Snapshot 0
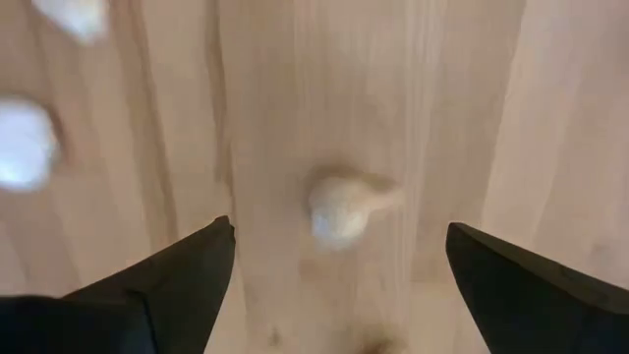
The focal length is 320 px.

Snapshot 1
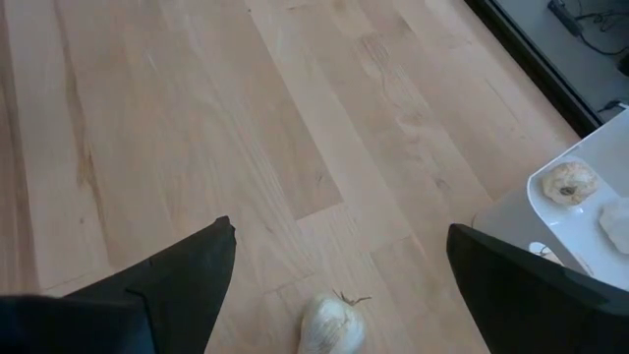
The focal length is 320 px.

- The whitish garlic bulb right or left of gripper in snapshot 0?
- left
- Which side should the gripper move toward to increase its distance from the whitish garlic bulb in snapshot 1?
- left
